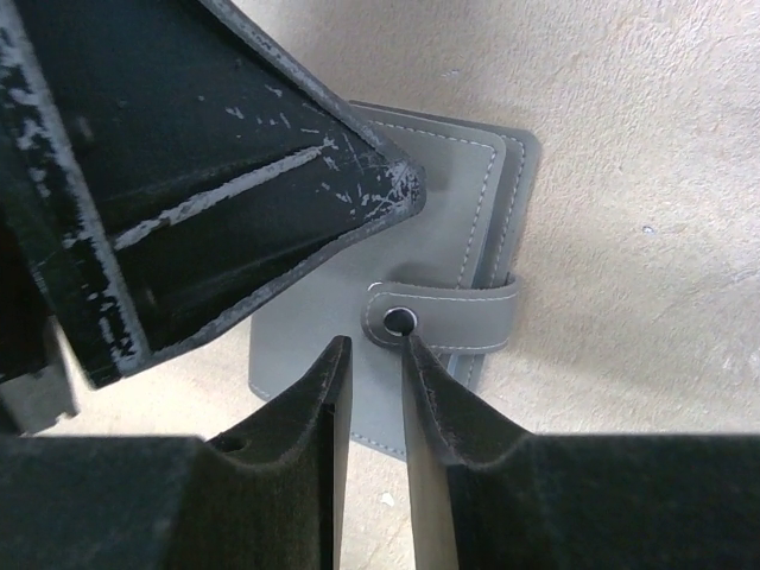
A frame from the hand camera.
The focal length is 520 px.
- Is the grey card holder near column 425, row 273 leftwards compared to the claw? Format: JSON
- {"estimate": false}
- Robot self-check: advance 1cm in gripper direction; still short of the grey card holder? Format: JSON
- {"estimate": true}
